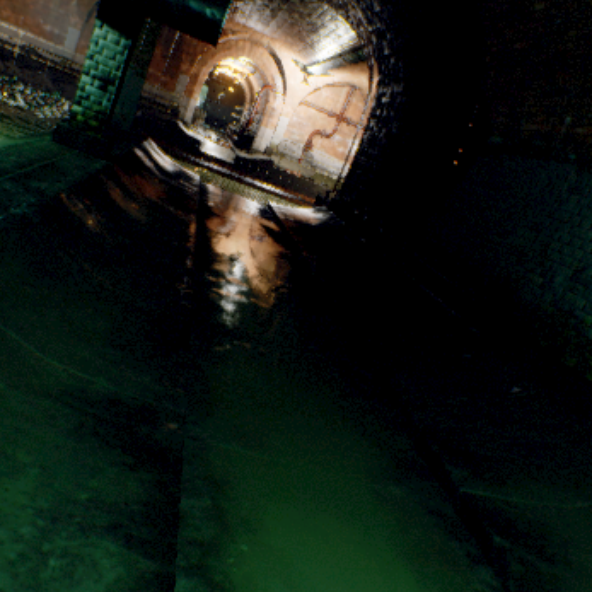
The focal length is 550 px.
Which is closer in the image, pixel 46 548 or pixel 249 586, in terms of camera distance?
pixel 46 548

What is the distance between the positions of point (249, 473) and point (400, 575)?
0.82 meters

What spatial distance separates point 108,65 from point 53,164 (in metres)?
1.85

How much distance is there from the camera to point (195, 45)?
78.1 ft

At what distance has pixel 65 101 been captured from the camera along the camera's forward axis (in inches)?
870

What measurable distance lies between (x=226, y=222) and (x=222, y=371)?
5.32 m

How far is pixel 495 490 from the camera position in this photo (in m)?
3.33

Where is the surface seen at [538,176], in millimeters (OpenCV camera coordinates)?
(2558, -1281, 5871)

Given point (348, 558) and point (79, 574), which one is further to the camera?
point (348, 558)

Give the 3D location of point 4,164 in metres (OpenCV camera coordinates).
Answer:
(-2.50, -1.13, 4.52)

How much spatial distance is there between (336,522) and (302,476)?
0.32 meters

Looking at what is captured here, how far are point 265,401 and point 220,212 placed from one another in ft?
20.8

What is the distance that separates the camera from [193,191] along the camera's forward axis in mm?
9492

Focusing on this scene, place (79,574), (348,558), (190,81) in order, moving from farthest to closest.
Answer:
1. (190,81)
2. (348,558)
3. (79,574)

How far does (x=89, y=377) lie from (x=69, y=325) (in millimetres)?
477

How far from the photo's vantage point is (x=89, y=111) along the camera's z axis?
6.55 meters

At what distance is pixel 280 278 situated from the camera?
666cm

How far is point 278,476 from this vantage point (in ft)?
9.21

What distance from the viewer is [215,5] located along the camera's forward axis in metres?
5.95

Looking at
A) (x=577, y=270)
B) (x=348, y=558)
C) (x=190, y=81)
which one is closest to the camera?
(x=348, y=558)

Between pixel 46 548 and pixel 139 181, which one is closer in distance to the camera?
pixel 46 548

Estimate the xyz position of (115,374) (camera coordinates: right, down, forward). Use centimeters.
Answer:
(-94, 40, 279)

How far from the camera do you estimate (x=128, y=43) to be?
6.37 meters
